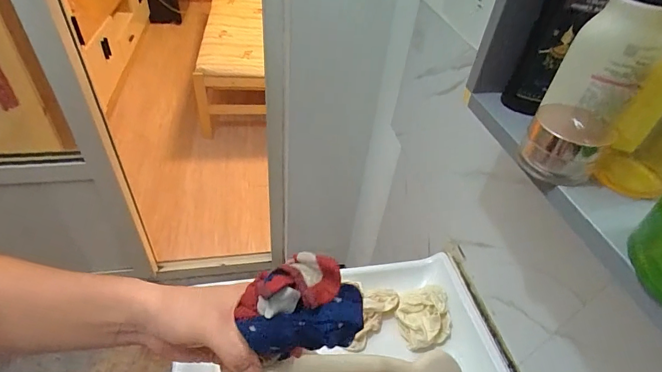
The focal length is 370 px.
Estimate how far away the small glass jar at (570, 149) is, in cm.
31.5
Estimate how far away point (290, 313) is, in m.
0.257
